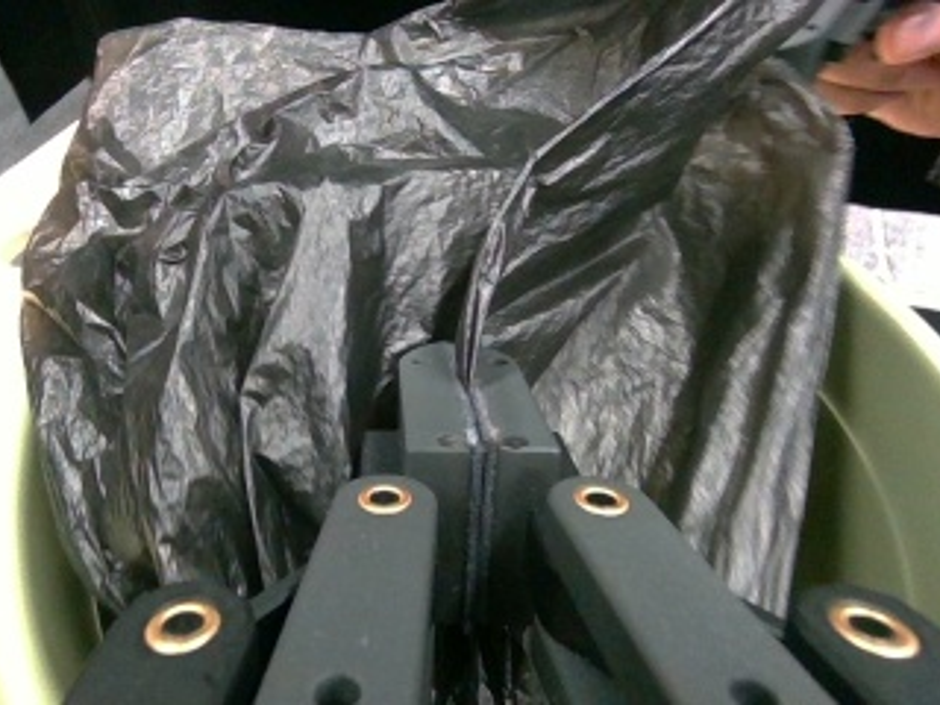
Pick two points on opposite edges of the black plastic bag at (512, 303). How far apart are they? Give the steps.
True size ~ 17.9 cm
Edge pixels: (27, 302), (832, 305)
Size in pixels = sqrt((832 - 27)**2 + (305 - 302)**2) = 805 px
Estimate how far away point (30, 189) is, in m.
0.506
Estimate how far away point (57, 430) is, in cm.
12.7
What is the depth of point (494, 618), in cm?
8.7
